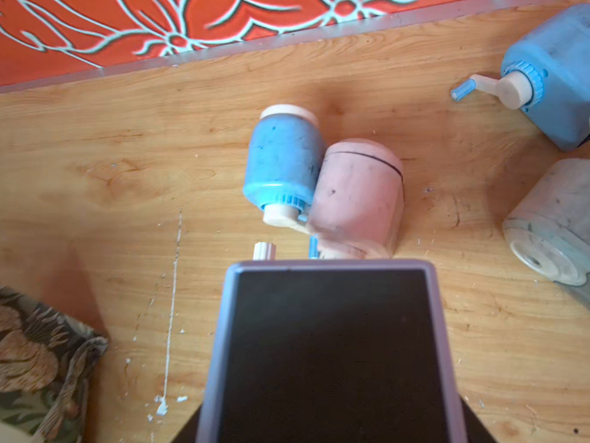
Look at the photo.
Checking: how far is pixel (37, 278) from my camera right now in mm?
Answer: 398
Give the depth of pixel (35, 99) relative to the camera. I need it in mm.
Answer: 519
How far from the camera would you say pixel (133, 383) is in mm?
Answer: 305
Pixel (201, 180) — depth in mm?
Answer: 343
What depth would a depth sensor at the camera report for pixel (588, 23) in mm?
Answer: 171
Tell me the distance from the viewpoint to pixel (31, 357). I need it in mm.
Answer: 280
